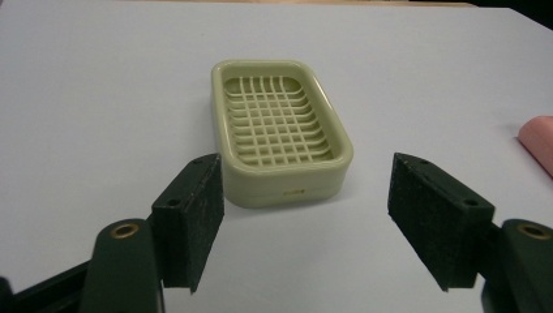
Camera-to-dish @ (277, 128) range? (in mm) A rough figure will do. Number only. 213
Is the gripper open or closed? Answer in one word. Open
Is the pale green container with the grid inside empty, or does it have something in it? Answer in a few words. It is empty
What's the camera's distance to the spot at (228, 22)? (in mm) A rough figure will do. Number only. 350
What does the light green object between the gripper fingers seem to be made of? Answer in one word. Plastic
